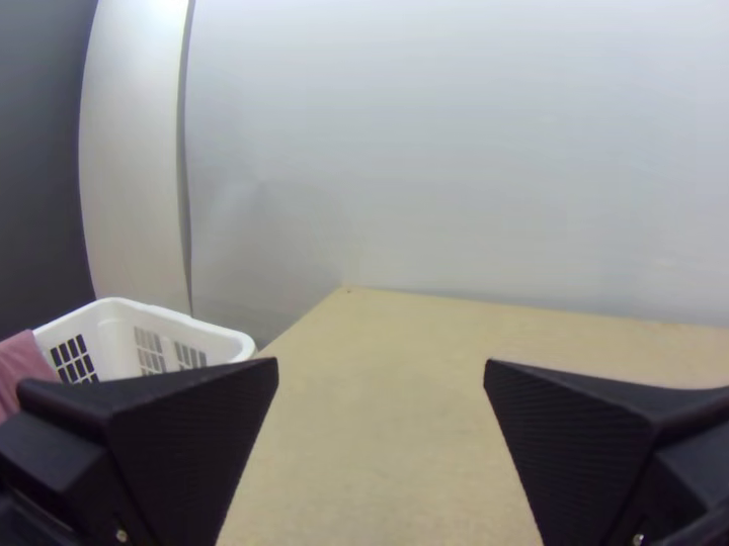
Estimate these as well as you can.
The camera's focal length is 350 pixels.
The estimated depth of the spot at pixel (222, 379) from the camera is 7.3 centimetres.
Comparing the spot at pixel (189, 231) with the spot at pixel (432, 252), the nearer to the camera is the spot at pixel (432, 252).
The Euclidean distance from the spot at pixel (409, 153) to the spot at pixel (432, 252) measures 16.7 centimetres.
In this image, the depth of the spot at pixel (439, 93) is roughly 49.3 centimetres.
The spot at pixel (635, 279) sits 47.4 centimetres from the camera.
The spot at pixel (409, 153) is at a depth of 53.5 centimetres.
